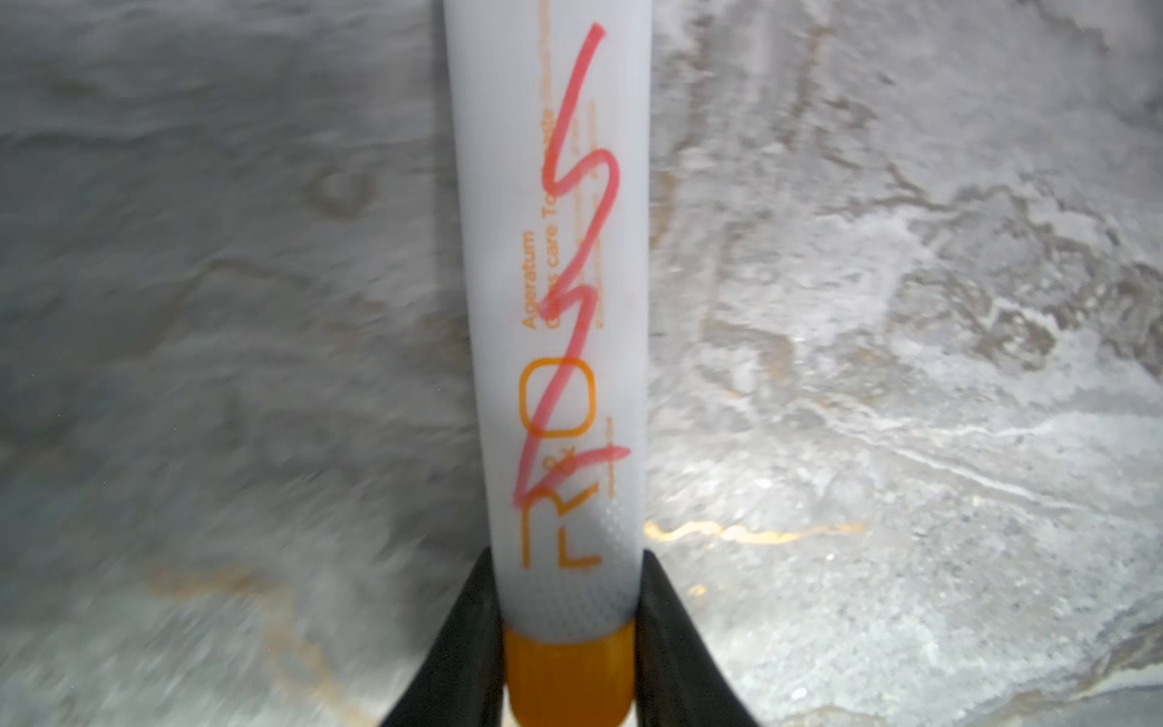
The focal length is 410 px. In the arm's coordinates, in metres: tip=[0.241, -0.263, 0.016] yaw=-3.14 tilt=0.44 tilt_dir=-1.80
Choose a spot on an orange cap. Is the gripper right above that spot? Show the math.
Orange cap: at (571, 685)
Where the gripper would land: (576, 580)
Error right in the image ≈ -0.003 m
Error up in the image ≈ -0.009 m
Image right, in the arm's axes = (cos(yaw), sin(yaw)) = (cos(-3.14), sin(-3.14)) = (-1.000, -0.002)
Image up, in the arm's axes = (-sin(yaw), cos(yaw)) = (0.002, -1.000)
Move = error right × image right + error up × image up = -0.003 × (-1.000, -0.002) + (-0.009) × (0.002, -1.000) = (0.003, 0.009) m
Goal = tip + move = (0.241, -0.263) + (0.003, 0.009) = (0.244, -0.254) m
Distance to move = √(0.003² + 0.009²) = 0.009 m
Lined up (within 0.02 m)? 0.009 < 0.02, so yes
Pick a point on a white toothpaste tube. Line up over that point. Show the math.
White toothpaste tube: at (547, 62)
Where the gripper would land: (576, 580)
Error right in the image ≈ -0.008 m
Error up in the image ≈ 0.098 m
Image right, in the arm's axes = (cos(yaw), sin(yaw)) = (cos(-3.14), sin(-3.14)) = (-1.000, -0.002)
Image up, in the arm's axes = (-sin(yaw), cos(yaw)) = (0.002, -1.000)
Move = error right × image right + error up × image up = -0.008 × (-1.000, -0.002) + 0.098 × (0.002, -1.000) = (0.008, -0.098) m
Goal = tip + move = (0.241, -0.263) + (0.008, -0.098) = (0.249, -0.361) m
Distance to move = √(0.008² + (-0.098)²) = 0.098 m
Lined up already (within 0.02 m)? 0.098 ≥ 0.02, so no
